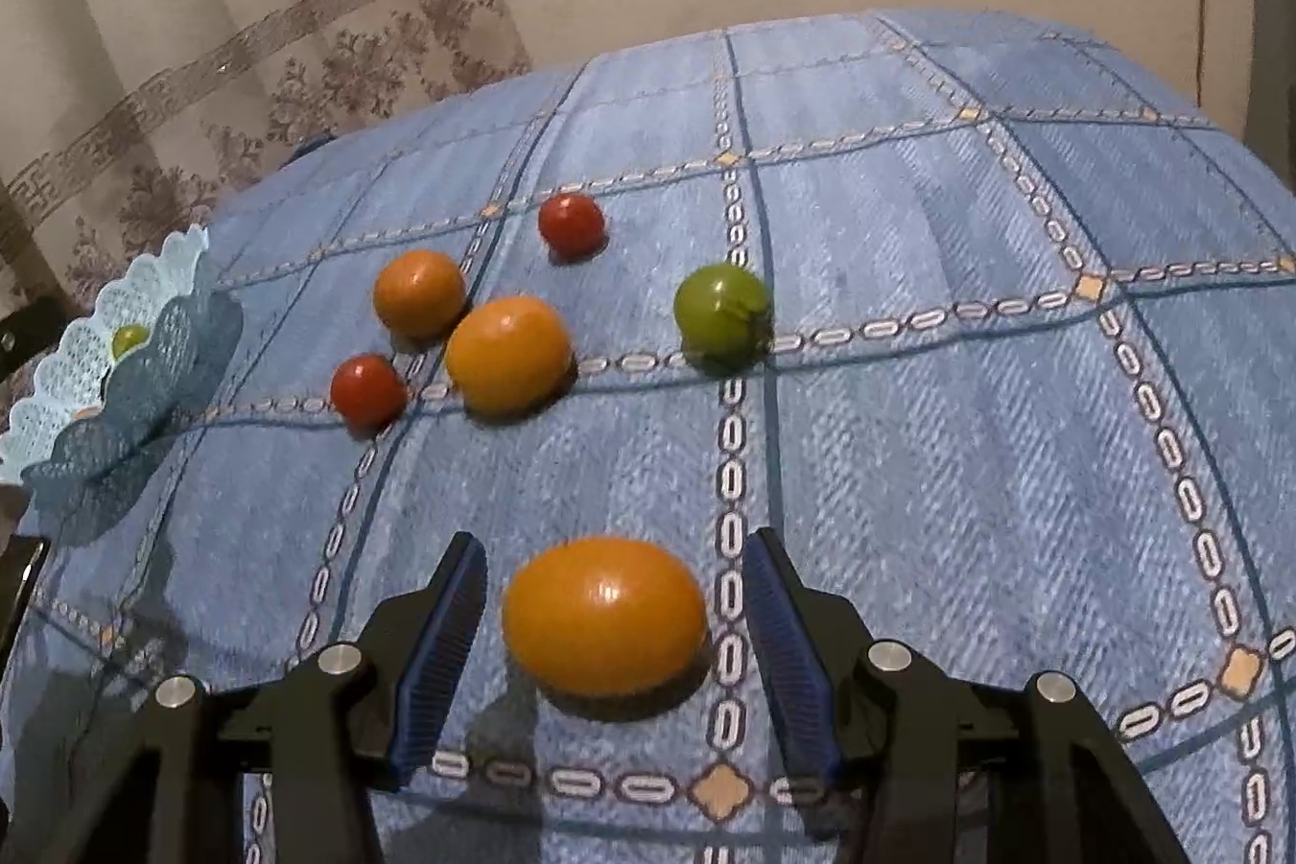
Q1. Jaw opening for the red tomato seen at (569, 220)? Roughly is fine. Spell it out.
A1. Twenty-eight millimetres.

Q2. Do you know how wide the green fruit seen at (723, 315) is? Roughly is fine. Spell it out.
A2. Twenty-nine millimetres.

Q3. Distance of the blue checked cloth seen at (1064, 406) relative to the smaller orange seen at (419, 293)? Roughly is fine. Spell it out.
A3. Two hundred twenty-six millimetres.

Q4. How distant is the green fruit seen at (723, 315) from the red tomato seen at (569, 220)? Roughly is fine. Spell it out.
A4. Ninety-seven millimetres.

